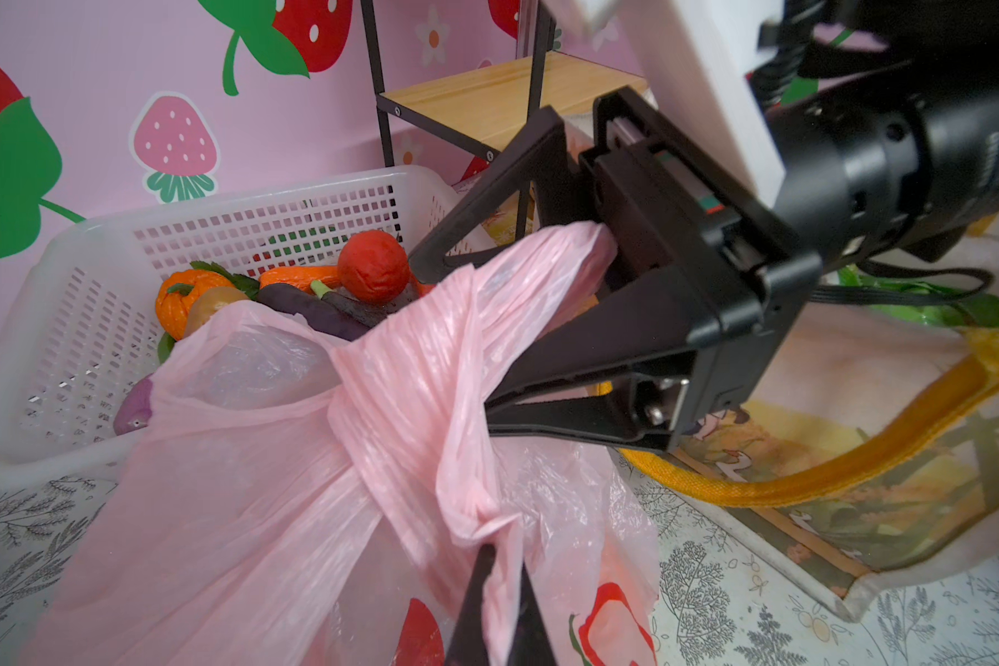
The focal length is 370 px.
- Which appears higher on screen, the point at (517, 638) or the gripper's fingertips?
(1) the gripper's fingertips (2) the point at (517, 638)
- 1
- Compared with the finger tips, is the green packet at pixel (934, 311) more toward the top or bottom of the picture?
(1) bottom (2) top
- 2
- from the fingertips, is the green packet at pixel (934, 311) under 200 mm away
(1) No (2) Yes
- 1
